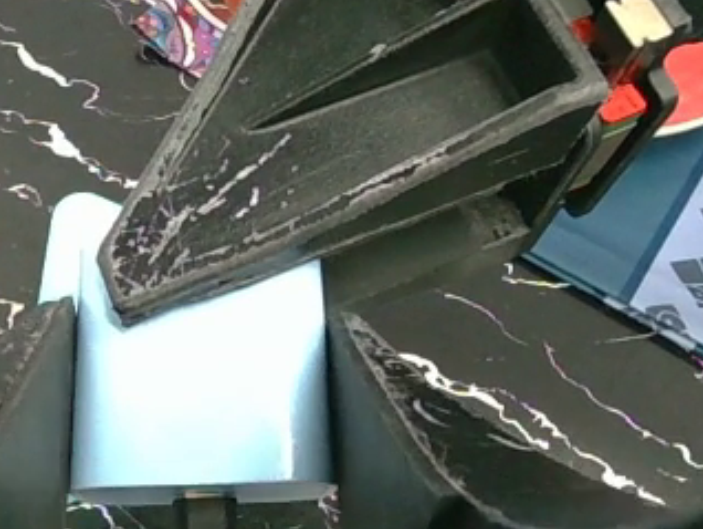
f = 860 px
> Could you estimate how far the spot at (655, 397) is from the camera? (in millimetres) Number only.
418
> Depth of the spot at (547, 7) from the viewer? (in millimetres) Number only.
134
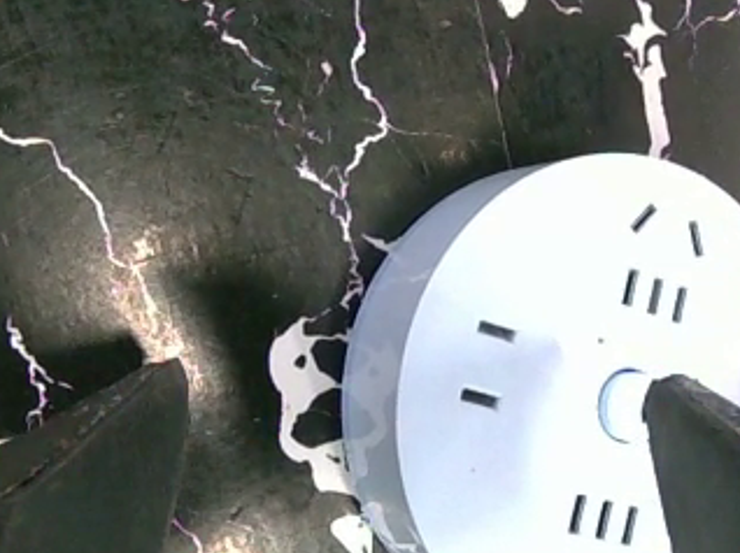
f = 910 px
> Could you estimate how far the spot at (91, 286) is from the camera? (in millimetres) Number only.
167
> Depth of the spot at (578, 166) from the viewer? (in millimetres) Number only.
172
